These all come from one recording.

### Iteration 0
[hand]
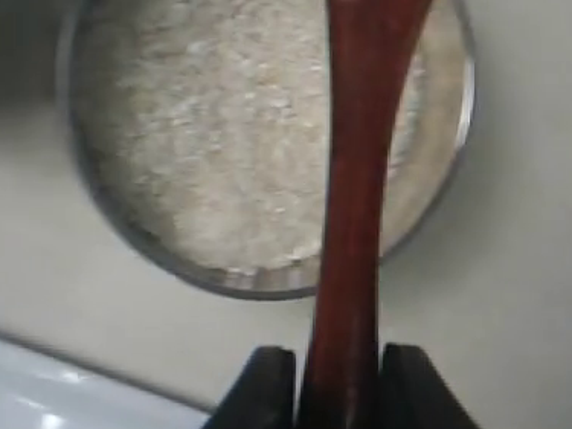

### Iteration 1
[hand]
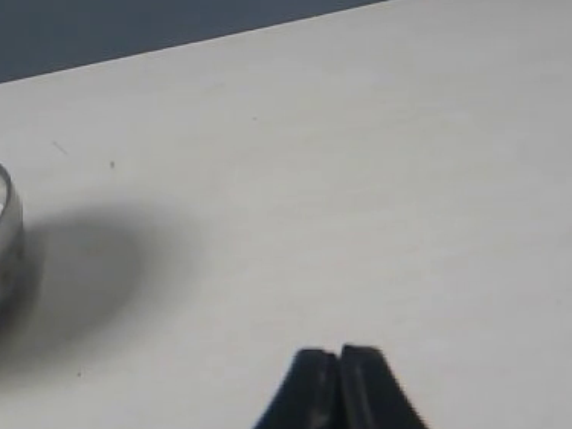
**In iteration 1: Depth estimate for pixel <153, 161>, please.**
20.4 inches.

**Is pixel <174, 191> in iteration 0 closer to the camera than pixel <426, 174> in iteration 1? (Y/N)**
Y.

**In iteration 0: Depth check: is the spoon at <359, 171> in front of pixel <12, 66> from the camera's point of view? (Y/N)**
Y.

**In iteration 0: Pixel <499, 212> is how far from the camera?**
13.5 inches.

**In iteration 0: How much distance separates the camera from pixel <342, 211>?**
3.8 inches.

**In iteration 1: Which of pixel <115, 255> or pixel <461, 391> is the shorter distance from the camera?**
Pixel <461, 391>.

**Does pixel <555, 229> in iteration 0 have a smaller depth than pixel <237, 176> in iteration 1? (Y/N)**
Y.

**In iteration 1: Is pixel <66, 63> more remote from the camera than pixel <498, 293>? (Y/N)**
Y.

